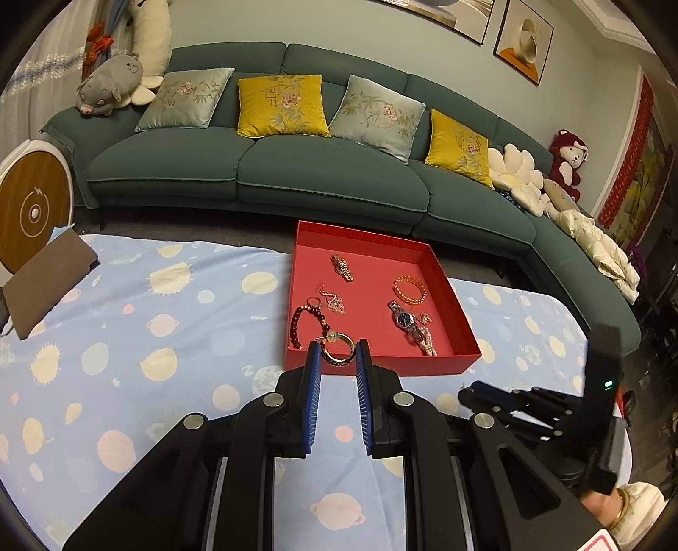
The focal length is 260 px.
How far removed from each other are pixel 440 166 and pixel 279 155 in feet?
2.697

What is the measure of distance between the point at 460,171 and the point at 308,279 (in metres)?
1.183

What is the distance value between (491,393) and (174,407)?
31.4 centimetres

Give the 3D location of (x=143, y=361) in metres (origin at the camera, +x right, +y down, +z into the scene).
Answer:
(-0.224, 0.087, 0.228)

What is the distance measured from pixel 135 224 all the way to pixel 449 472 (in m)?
1.400

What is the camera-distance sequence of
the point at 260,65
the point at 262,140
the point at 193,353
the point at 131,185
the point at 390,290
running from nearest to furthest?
the point at 193,353 < the point at 390,290 < the point at 131,185 < the point at 262,140 < the point at 260,65

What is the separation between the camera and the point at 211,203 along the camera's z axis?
2.826 ft

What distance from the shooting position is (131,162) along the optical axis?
666mm

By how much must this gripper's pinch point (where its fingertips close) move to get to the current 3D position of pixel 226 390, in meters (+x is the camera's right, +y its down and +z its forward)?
(-0.120, 0.076, 0.112)

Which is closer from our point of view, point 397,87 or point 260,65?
point 260,65

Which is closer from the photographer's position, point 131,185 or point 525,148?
point 131,185

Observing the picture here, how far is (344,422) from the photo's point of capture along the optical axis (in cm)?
24.9

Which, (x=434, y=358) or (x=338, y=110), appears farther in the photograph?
(x=338, y=110)

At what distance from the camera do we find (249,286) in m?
0.355

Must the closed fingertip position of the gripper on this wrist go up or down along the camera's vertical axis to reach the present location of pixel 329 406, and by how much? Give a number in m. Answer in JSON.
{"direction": "down", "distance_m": 0.095}

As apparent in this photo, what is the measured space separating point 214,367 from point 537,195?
6.630 ft

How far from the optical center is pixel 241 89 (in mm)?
948

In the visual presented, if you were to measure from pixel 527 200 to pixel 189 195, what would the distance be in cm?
165.9

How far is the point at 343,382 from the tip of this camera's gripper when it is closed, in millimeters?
173

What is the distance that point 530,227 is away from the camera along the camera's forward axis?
3.540 ft

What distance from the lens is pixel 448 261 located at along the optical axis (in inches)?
52.18

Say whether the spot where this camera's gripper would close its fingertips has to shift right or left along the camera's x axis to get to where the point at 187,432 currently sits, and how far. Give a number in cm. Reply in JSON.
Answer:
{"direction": "left", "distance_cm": 4.5}

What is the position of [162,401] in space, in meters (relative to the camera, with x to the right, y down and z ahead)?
(-0.185, 0.121, 0.206)

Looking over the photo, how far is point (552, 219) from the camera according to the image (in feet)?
4.229

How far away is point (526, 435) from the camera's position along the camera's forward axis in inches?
5.45

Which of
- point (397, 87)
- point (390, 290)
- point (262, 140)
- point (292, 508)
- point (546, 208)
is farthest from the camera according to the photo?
point (546, 208)

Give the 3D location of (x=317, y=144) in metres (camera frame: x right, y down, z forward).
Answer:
(-0.095, -0.569, 0.957)
